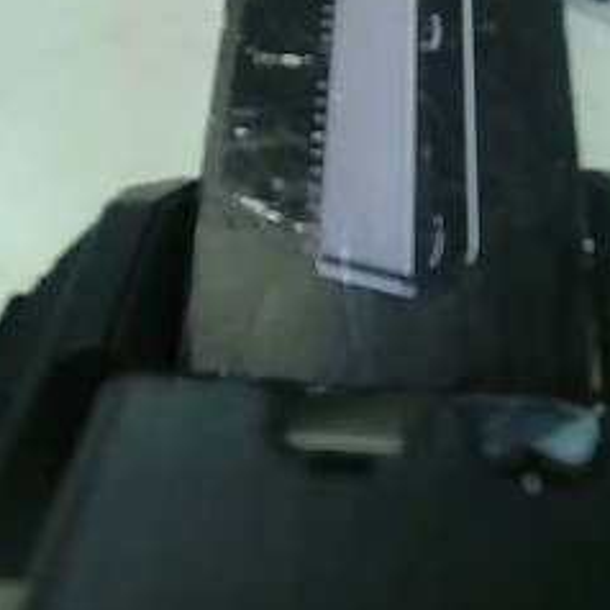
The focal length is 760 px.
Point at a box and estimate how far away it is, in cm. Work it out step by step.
Position in the image: (390, 190)
Edge pixels: (220, 73), (570, 103)
Apparent size = √((570 − 220)² + (103 − 73)²) = 351 px
Physical size ≈ 4.7 cm
Distance from the camera = focal length × physical size ÷ apparent size = 760 × 4.7 ÷ 351 = 10.2 cm
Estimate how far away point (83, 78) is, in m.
0.143
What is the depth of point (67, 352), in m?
0.073
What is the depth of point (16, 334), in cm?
7.9
